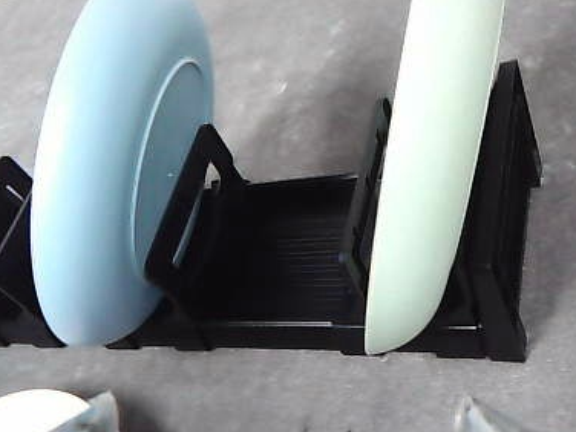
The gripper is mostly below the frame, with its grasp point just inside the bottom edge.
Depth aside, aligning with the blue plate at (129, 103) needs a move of 0.067 meters to the left and 0.039 meters up.
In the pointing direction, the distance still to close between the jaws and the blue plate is 0.184 meters.
